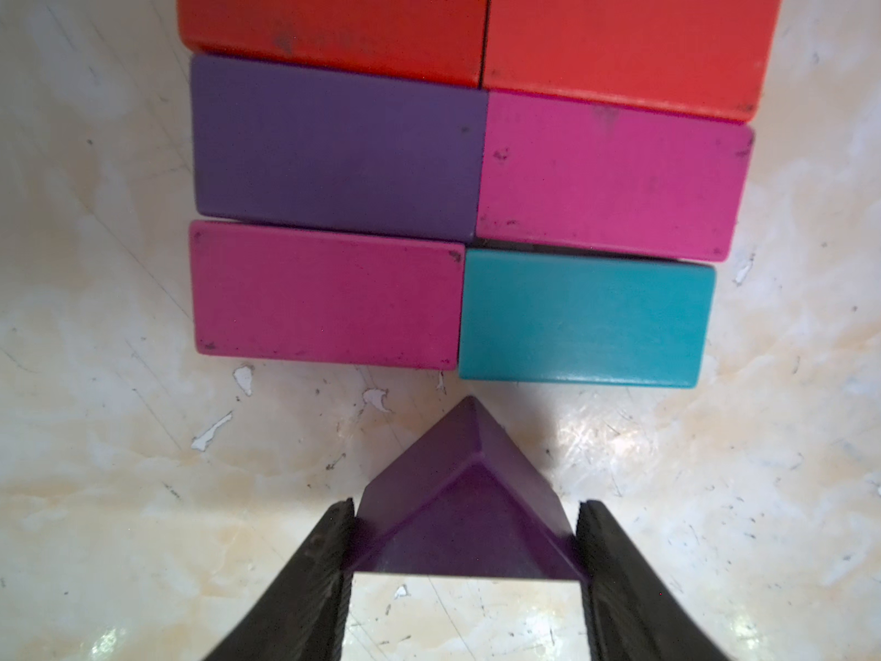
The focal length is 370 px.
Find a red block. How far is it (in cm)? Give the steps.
Location: (420, 39)
Opposite edges: (185, 43), (483, 43)
Size in the image = 483 - 185 = 298 px
Physical size ≈ 5.7 cm
Distance = focal length * physical size / size in the image = 370 * 5.7 / 298 = 7.1 cm
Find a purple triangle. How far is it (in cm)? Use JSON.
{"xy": [461, 510], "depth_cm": 7.6}
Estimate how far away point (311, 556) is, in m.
0.075
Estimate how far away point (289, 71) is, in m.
0.072
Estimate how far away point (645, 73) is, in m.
0.075
